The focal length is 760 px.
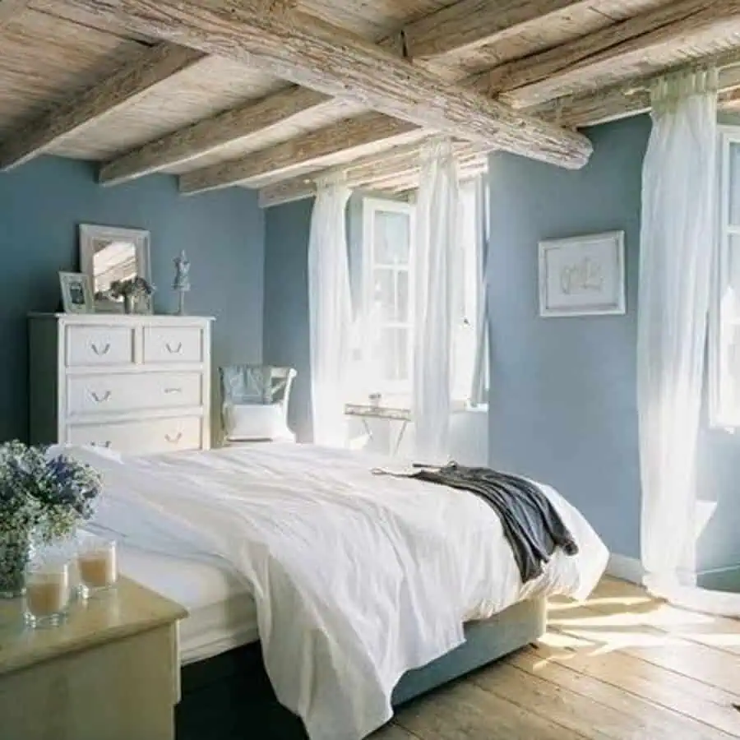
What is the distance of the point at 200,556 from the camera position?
2160 millimetres

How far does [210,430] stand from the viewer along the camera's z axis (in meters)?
5.73

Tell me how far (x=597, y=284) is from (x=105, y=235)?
11.0ft

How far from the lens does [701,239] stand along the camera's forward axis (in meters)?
3.52

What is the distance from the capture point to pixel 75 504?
1.70 meters

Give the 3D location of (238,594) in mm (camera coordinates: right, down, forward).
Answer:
(-357, 612, 2057)

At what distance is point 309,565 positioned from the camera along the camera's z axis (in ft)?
6.97

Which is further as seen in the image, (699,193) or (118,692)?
(699,193)

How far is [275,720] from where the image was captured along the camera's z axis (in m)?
2.14

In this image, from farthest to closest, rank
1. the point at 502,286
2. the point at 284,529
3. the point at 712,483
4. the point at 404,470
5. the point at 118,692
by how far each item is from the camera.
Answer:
the point at 502,286
the point at 712,483
the point at 404,470
the point at 284,529
the point at 118,692

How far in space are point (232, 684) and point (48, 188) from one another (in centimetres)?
412

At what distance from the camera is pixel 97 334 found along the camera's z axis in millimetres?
4762

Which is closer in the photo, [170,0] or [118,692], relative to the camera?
[118,692]

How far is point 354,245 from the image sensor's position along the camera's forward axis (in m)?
5.50

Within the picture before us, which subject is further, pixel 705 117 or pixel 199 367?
pixel 199 367

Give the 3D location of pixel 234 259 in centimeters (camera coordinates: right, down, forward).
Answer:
(-108, -88, 601)

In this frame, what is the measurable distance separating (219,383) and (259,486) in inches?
128

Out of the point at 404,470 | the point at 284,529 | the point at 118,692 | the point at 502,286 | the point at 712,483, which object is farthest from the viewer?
the point at 502,286

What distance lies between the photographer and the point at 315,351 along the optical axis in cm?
552

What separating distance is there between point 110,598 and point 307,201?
449 cm

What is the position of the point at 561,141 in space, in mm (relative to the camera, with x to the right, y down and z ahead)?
(975, -1163, 3834)

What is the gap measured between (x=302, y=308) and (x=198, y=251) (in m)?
0.90

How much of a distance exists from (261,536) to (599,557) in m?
1.60
